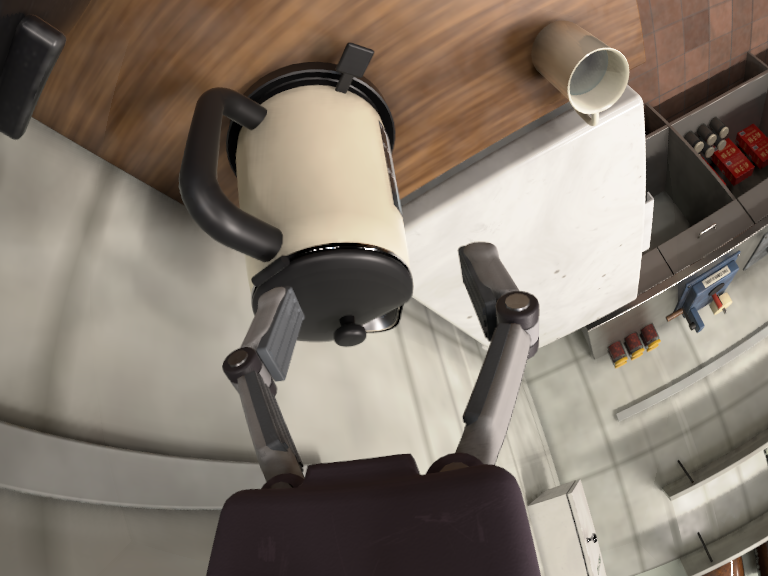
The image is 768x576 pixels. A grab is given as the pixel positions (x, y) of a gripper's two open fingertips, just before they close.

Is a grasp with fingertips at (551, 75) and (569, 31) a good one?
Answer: No

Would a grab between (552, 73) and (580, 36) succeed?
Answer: No

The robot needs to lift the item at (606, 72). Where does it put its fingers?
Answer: [[543, 84], [589, 25]]

